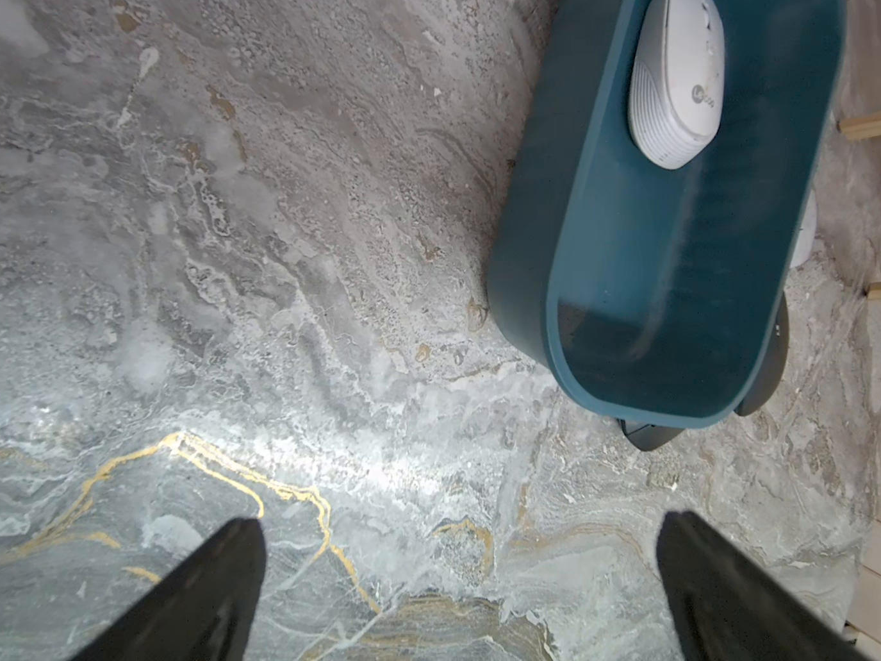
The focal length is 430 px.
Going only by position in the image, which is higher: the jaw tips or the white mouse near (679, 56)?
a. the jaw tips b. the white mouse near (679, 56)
b.

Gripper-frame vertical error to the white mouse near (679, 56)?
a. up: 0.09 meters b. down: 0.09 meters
a.

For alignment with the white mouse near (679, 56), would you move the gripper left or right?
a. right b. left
a.

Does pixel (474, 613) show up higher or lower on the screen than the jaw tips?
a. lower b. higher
a.

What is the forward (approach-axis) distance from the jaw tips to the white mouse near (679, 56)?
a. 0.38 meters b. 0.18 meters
b.

